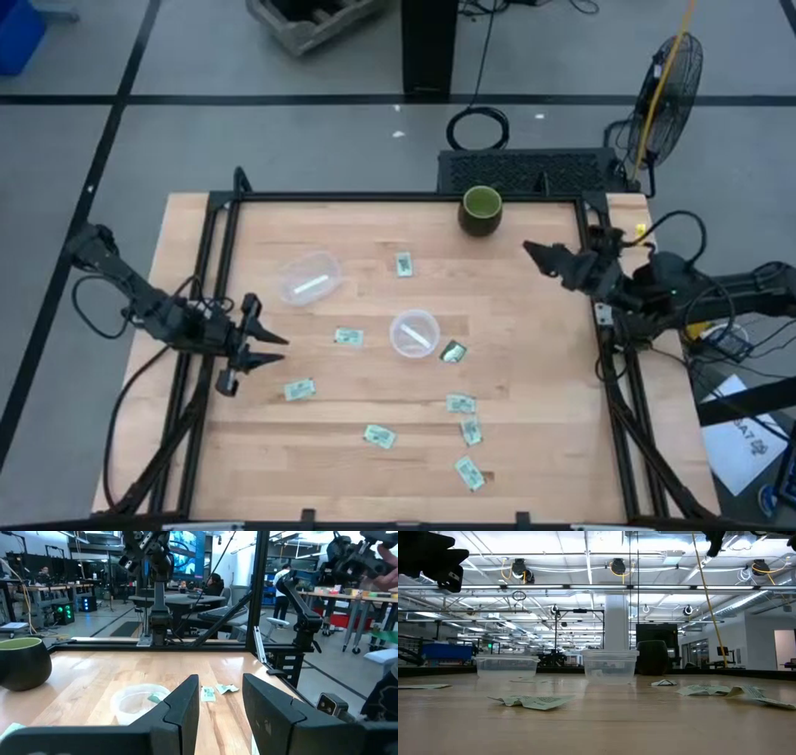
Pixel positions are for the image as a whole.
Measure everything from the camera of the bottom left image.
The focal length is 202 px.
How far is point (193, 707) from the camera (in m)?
0.08
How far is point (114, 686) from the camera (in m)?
0.49
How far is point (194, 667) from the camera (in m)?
0.63
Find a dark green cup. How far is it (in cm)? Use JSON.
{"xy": [22, 663], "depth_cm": 42.5}
